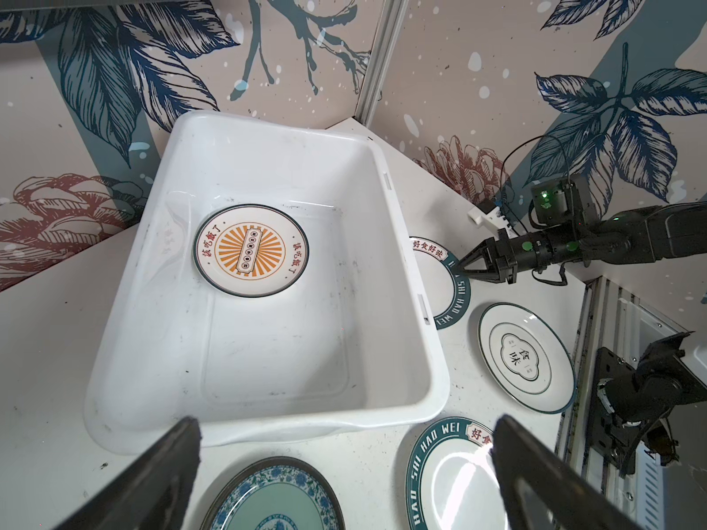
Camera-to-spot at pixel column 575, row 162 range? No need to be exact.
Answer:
63 cm
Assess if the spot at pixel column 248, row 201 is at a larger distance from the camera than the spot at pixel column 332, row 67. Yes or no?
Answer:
no
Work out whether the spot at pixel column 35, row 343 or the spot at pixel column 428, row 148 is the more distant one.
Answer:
the spot at pixel column 428, row 148
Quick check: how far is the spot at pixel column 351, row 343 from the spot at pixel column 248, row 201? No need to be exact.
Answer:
31 cm
